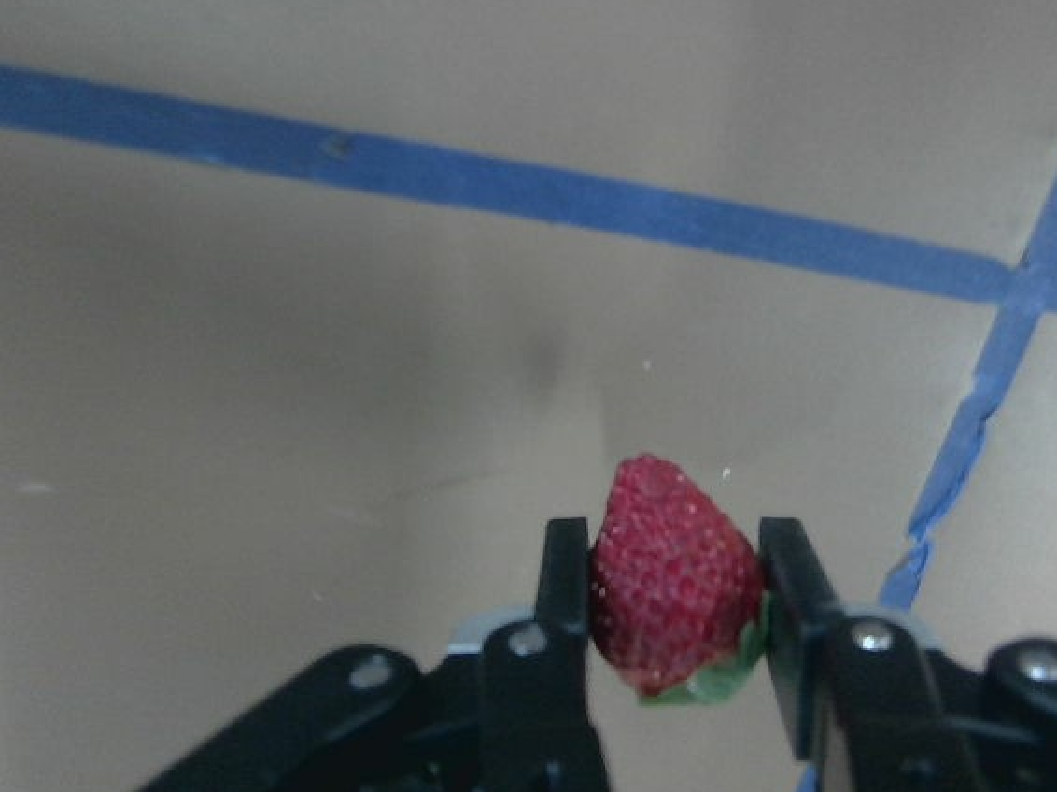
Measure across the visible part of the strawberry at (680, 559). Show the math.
True span ≈ 4.1 cm
Opposite edges: (680, 469), (680, 703)
Span in the image = 703 − 469 = 234 px
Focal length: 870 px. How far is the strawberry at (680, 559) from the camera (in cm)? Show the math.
Depth = focal length × true span ÷ span in the image = 870 × 4.1 ÷ 234 = 15.2 cm
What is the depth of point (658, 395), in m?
0.179
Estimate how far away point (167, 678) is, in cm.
19.1
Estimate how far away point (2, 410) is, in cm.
16.0
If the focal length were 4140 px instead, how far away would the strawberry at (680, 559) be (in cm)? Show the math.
Depth = focal length × true span ÷ span in the image = 4140 × 4.1 ÷ 234 = 72.5 cm
